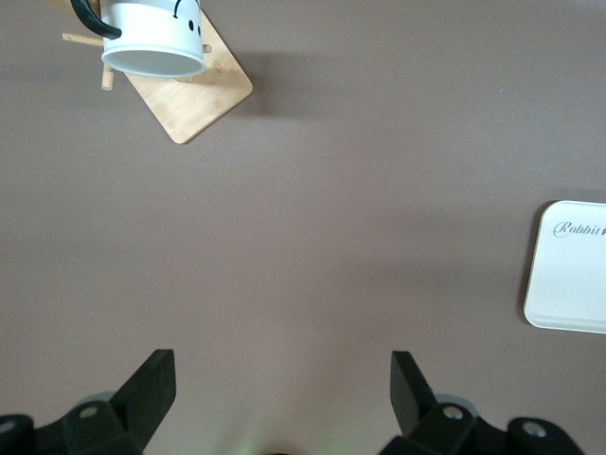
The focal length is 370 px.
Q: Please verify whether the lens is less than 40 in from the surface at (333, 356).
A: yes
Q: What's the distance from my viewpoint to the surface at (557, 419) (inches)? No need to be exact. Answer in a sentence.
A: In this image, the depth of the surface at (557, 419) is roughly 26 in.
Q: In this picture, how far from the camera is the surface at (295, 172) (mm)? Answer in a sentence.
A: The estimated depth of the surface at (295, 172) from the camera is 616 mm.
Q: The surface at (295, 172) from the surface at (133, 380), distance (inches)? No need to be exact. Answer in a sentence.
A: The straight-line distance between the surface at (295, 172) and the surface at (133, 380) is 20 in.
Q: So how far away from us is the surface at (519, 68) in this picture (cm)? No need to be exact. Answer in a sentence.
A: The distance between the lens and the surface at (519, 68) is 57 cm.
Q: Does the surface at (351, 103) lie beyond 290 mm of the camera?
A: yes
